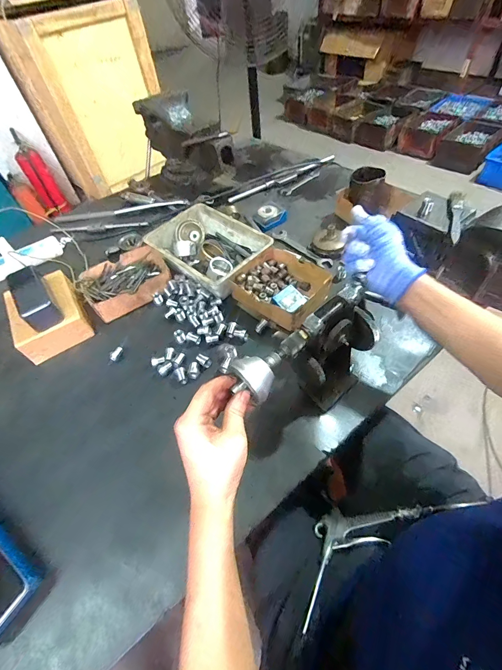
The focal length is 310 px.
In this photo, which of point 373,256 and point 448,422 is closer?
point 373,256

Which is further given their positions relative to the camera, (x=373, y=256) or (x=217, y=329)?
(x=217, y=329)

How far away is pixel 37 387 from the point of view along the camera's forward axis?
1.842ft

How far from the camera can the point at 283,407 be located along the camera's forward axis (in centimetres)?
48.4

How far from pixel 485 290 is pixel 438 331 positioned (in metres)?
0.242

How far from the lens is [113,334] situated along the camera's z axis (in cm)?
62.9

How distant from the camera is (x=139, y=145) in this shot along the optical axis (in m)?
2.057

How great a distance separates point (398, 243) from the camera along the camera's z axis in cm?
42.4

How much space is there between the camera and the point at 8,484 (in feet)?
1.424

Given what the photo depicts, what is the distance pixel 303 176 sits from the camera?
93.2cm

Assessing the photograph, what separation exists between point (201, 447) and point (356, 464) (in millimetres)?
395

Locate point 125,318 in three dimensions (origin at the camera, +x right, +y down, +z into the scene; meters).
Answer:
(-0.256, -0.033, 0.642)

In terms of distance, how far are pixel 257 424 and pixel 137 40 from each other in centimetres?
217.7

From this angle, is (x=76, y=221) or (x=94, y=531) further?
(x=76, y=221)

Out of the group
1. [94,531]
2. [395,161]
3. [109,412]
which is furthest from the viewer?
[395,161]

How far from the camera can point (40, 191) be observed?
1904 millimetres

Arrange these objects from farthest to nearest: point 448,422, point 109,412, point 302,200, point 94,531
point 448,422
point 302,200
point 109,412
point 94,531

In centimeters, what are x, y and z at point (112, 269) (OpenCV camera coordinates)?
(-30.0, -14.3, 68.2)

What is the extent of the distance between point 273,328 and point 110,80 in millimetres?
2003

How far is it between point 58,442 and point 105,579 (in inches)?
8.31

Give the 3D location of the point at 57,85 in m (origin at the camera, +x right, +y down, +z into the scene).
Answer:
(-1.012, -1.299, 1.637)

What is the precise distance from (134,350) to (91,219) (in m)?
0.502

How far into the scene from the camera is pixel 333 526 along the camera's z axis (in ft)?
1.652
